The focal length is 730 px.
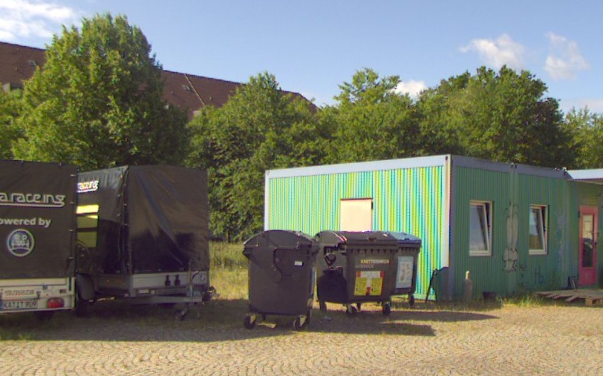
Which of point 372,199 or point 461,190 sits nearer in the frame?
point 461,190

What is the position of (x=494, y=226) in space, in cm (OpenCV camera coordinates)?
(436, 84, 1650)

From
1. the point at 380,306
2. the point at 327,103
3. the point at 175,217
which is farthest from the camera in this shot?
the point at 327,103

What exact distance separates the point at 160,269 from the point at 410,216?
624cm

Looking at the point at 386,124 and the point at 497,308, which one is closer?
the point at 497,308

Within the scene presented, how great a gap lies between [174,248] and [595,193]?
12.8 m

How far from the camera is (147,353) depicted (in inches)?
333

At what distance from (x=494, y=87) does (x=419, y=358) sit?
156 feet

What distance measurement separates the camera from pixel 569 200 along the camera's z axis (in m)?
18.8

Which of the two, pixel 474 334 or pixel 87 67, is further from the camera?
pixel 87 67

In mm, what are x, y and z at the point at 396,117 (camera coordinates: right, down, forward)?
(5555, -3965, 43231)

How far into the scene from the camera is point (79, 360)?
7.86 m

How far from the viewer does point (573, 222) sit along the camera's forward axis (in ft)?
62.4

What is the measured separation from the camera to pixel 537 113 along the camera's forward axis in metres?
55.9

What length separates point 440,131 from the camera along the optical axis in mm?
42927

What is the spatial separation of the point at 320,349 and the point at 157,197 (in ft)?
14.4

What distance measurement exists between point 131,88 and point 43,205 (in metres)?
29.7

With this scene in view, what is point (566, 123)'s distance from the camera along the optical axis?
5868cm

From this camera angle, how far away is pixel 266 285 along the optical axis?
425 inches

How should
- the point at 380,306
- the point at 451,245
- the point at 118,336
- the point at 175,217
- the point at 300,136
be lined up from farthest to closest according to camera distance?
the point at 300,136, the point at 451,245, the point at 380,306, the point at 175,217, the point at 118,336

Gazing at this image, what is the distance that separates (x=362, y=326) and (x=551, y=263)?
29.1 ft

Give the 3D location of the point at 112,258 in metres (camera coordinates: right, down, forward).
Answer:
(-2.97, 1.07, 11.44)

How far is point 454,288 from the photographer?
15361 mm
